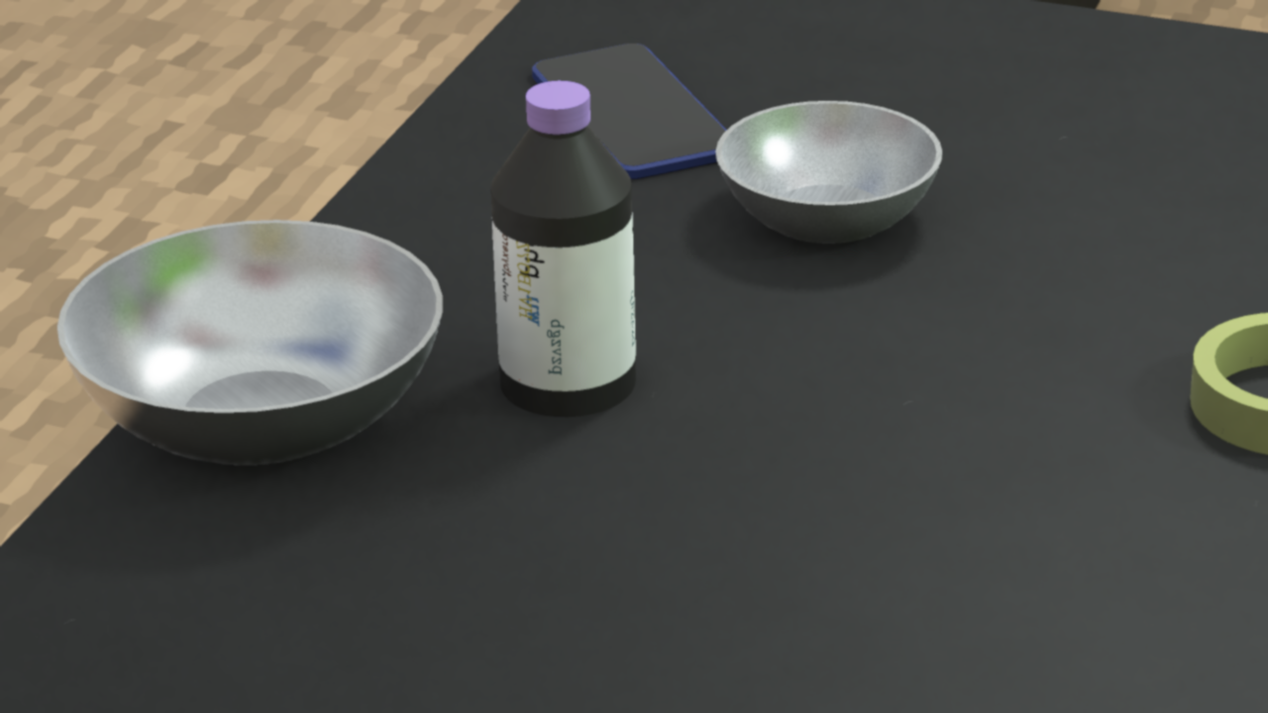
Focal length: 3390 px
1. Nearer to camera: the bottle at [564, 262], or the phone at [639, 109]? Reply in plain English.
Pretty sure it's the bottle.
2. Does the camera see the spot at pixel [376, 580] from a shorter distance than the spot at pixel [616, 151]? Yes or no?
yes
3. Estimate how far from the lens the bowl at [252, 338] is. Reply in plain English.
1.70 m.
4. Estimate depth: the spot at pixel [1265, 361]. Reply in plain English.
Somewhere near 1.68 m.
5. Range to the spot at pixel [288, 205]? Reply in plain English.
3.17 m, roughly.
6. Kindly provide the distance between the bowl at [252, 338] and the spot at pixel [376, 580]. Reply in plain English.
Estimated: 0.21 m.
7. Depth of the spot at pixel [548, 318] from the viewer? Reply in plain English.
Somewhere near 1.62 m.
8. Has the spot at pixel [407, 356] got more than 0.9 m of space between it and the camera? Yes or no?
yes
